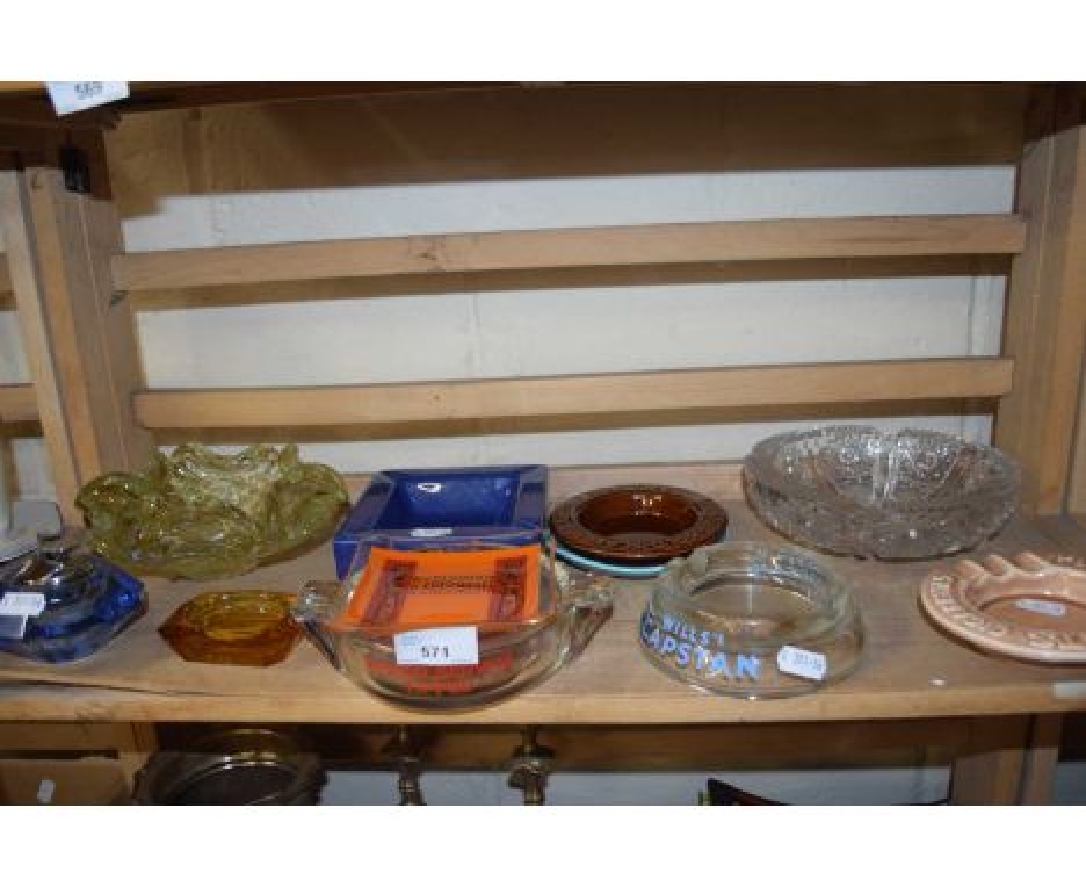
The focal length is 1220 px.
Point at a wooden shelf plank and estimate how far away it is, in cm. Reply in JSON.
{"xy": [574, 251], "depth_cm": 96.7}
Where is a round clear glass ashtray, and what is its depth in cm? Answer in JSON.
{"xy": [880, 491], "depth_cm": 100.7}
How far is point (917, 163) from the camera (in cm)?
104.2
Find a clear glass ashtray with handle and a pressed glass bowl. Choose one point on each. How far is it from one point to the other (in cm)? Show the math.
Clear glass ashtray with handle: at (453, 618), depth ≈ 80.8 cm
Pressed glass bowl: at (493, 639), depth ≈ 79.2 cm
Gap in the image plane ≈ 2.9 cm
Depth gap = 80.8 - 79.2 = 1.6 cm
Distance = sqrt(gap in the image plane^2 + depth gap^2) = sqrt(2.9^2 + 1.6^2) = 3.3 cm
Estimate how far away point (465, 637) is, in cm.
78.1
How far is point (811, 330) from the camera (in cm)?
108.7
